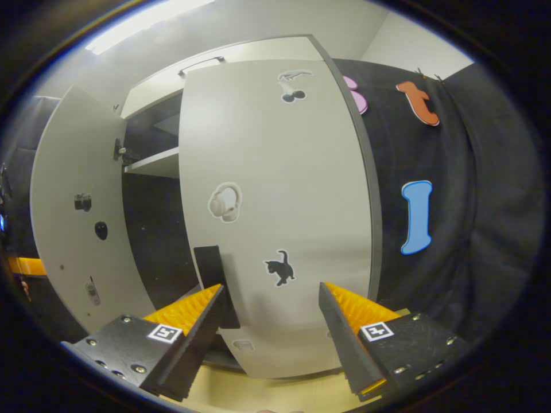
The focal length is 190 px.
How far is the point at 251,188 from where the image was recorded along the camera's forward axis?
0.759 ft

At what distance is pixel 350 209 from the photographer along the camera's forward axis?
0.743ft

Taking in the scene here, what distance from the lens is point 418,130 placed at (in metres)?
0.480

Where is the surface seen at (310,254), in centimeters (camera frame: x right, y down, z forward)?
(4.6, 7.1, 23.0)

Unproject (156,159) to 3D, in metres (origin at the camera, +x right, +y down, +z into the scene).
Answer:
(-0.253, -0.117, 0.325)

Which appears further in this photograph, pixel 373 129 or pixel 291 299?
pixel 373 129

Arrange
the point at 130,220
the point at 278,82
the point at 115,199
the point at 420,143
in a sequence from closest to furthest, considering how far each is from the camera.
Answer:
the point at 278,82 → the point at 115,199 → the point at 130,220 → the point at 420,143

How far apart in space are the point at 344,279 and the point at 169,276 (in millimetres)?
476

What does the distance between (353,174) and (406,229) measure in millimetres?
498

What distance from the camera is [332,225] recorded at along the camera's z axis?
228mm

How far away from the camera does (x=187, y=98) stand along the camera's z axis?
243mm

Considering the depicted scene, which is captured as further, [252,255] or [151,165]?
[151,165]

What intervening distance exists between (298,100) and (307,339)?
435 mm

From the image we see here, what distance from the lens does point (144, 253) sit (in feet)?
1.213

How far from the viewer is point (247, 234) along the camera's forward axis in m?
0.233

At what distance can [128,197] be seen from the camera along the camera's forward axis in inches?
13.47

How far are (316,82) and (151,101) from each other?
36.7 cm

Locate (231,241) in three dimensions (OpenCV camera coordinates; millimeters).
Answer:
(-59, 52, 235)

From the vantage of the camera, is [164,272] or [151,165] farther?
[164,272]

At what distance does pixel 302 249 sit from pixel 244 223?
0.084 m

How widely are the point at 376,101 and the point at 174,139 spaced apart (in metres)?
0.753

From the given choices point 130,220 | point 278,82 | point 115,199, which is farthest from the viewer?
point 130,220

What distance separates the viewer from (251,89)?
0.228m
